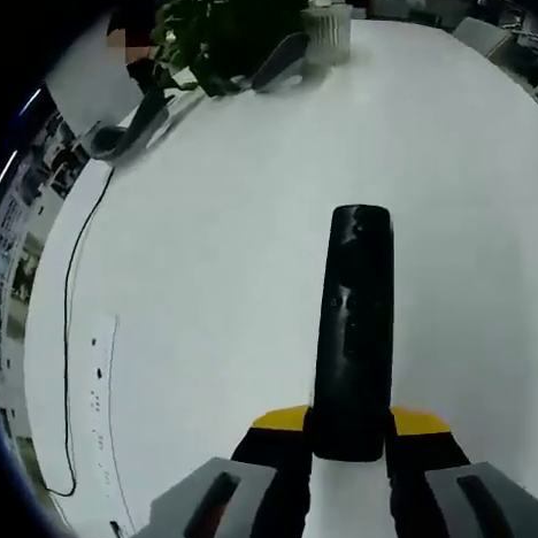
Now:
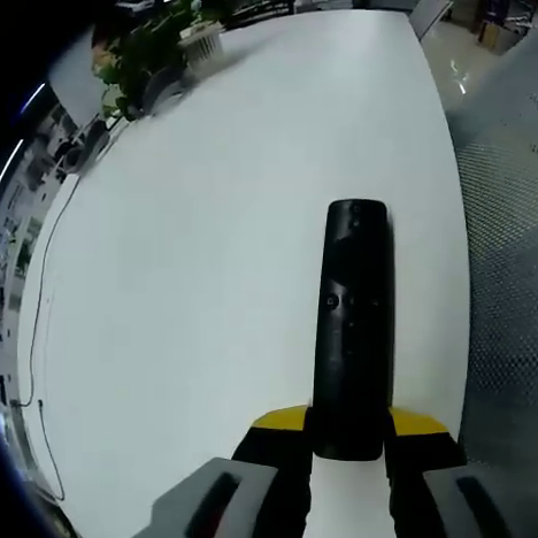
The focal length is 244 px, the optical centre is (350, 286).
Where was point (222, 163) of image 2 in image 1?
[517, 210]
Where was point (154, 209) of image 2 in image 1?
[456, 248]
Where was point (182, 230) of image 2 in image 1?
[525, 286]
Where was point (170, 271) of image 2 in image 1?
[533, 334]
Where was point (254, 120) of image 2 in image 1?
[502, 160]
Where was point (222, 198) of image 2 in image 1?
out of view
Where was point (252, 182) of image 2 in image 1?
out of view
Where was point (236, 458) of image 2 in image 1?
on the gripper
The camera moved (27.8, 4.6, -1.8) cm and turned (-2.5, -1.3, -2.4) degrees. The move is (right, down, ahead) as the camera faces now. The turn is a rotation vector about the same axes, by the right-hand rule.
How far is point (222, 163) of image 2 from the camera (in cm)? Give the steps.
In image 1: (517, 210)
Lens distortion: too large to triangulate
Depth: about 18.6 cm
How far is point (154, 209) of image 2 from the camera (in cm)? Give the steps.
In image 1: (456, 248)
Lens distortion: too large to triangulate
Depth: about 17.6 cm
